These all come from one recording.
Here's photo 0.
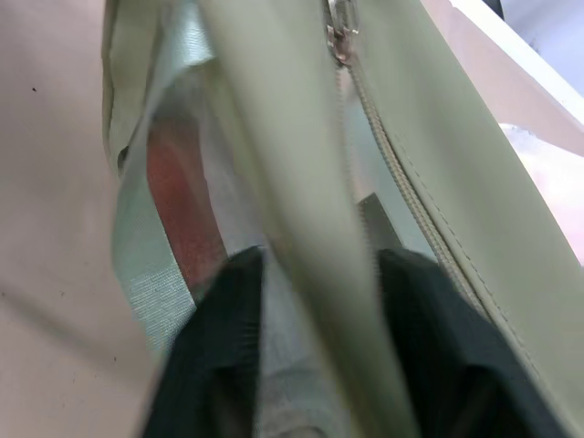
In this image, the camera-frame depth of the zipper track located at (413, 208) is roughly 9.7 centimeters.
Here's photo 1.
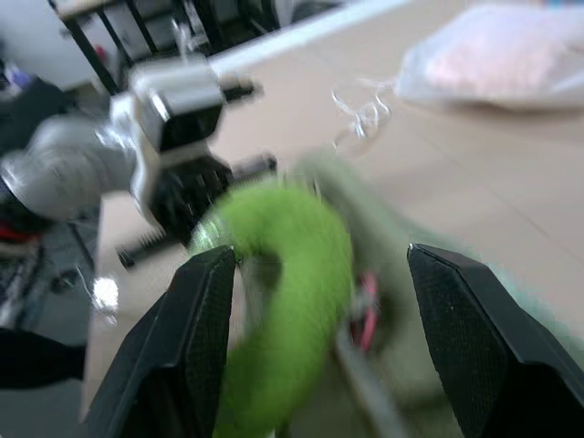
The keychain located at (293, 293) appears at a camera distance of 10.0 centimeters.
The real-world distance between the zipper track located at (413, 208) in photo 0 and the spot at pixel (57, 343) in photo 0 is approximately 15.4 centimeters.
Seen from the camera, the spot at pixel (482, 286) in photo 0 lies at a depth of 9.3 centimeters.
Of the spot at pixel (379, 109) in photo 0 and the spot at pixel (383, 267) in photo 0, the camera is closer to the spot at pixel (383, 267) in photo 0.
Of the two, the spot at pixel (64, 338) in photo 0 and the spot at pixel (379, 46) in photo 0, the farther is the spot at pixel (64, 338) in photo 0.
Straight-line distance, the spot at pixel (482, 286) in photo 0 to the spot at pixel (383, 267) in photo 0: 3.3 centimeters.
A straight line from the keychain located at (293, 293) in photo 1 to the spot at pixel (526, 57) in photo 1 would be 40.4 centimeters long.
